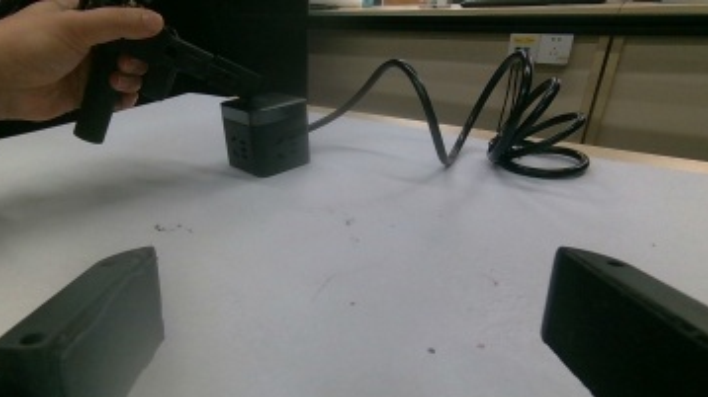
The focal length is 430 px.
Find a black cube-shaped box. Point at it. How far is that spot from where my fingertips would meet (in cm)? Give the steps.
Where the fingertips would meet: pixel (345, 261), depth ≈ 11.2 cm
Black cube-shaped box: pixel (264, 119), depth ≈ 34.5 cm
Forward = object depth - fingertip depth = 34.5 - 11.2 = 23.3 cm
Right of the fingertips ≈ -4.7 cm
Down from the fingertips ≈ -10.0 cm
Total distance = sqrt(forward^2 + right^2 + down^2) = sqrt(23.3^2 + (-4.7)^2 + (-10.0)^2) = 25.8 cm
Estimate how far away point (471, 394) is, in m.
0.167
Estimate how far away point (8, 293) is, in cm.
24.0
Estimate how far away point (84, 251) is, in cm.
27.5
